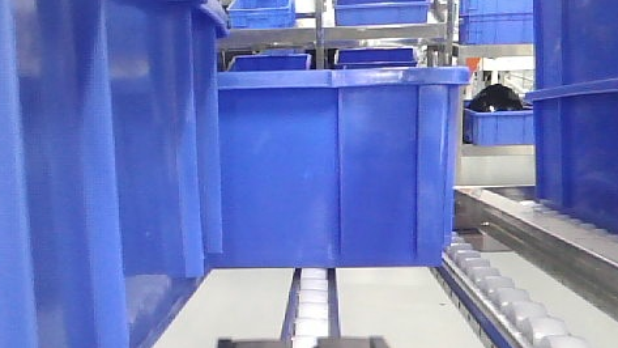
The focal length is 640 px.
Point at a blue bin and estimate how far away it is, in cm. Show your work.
Location: (340, 156)
Edges: (341, 71), (341, 266)
Size in the image = 266 - 71 = 195 px
Real size ~ 17.2 cm
Depth = focal length * real size / size in the image = 640 * 17.2 / 195 = 56.5 cm
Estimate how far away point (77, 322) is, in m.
0.225
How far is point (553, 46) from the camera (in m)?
0.718
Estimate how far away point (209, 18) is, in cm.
43.0
